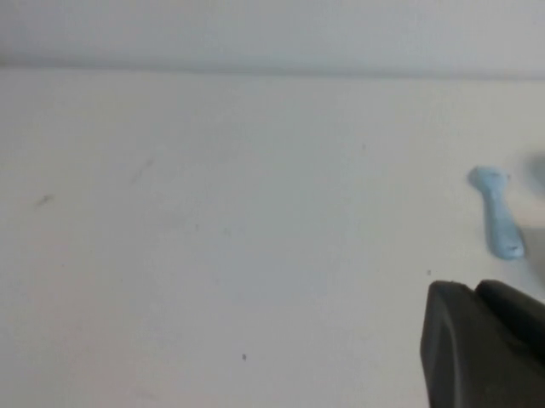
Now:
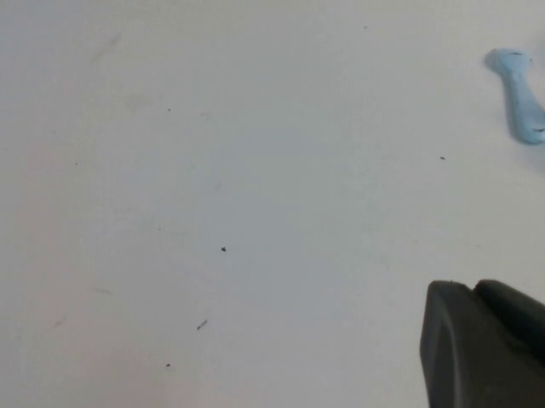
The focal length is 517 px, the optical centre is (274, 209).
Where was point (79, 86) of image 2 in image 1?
[123, 204]
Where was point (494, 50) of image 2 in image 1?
[476, 168]
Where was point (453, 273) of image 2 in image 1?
hidden
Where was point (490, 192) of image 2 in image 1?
hidden
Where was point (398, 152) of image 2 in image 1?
[393, 267]
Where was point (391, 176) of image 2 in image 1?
[386, 290]
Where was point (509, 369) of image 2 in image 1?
on the gripper
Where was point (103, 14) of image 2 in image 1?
[140, 133]
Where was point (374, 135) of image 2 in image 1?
[372, 251]
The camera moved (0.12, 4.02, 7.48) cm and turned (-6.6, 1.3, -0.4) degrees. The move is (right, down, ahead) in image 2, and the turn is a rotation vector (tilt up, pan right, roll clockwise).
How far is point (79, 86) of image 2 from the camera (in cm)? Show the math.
Same point in image 1: (123, 204)
Lens distortion: small
With the camera's turn undone = (123, 204) rotated by (6.6, -1.3, 0.4) degrees = (109, 143)
Shift in y = 143 - 86 = 57 px
Pixels from centre = 143 - 209 = -66 px
Depth = (focal length * move down - pixels from centre * move ahead) / shift = (517 * 4.02 - (-66) * 7.48) / 57 = (2078.34 - (-493.68)) / 57 = 2572.02 / 57 = 45.1 cm
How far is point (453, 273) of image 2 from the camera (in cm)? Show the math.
Same point in image 1: hidden, so can't triangulate
Depth by eye ~ 28.5 cm
